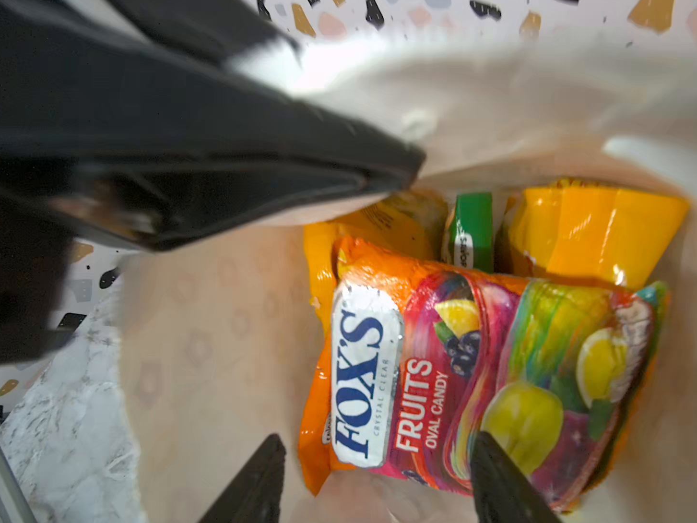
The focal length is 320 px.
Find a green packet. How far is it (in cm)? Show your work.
Pixel: (467, 251)
Opposite edges: (444, 232), (492, 232)
Apparent span = 492 − 444 = 48 px
Actual span ≈ 2.5 cm
Depth = focal length × actual span / apparent span = 320 × 2.5 / 48 = 16.7 cm
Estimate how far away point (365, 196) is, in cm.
8.1
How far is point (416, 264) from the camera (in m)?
0.141
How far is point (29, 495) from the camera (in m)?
0.378
